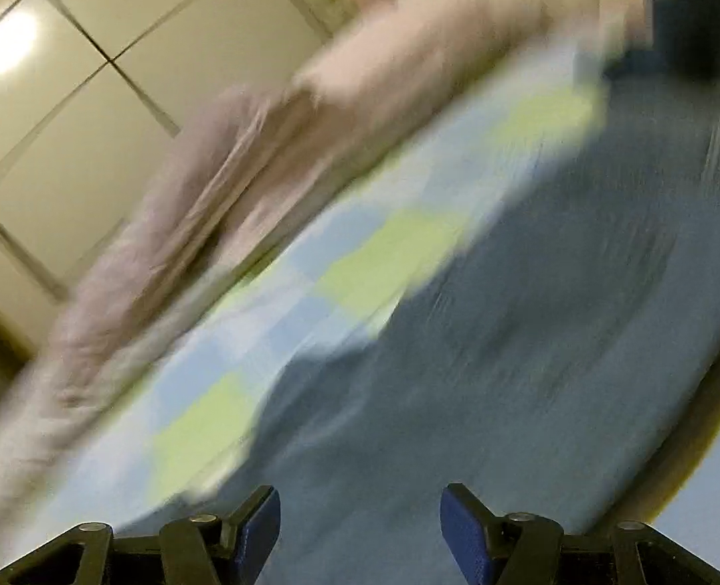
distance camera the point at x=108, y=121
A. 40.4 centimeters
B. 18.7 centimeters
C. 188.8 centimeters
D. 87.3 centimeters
C

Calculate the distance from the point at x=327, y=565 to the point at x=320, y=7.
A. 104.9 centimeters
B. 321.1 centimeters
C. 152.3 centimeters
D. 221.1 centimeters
D

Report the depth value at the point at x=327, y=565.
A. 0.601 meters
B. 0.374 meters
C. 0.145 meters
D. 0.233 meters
D

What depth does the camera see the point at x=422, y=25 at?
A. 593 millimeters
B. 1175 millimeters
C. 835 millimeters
C

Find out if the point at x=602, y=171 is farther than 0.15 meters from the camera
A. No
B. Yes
B

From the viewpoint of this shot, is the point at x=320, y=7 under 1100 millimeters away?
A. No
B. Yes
A

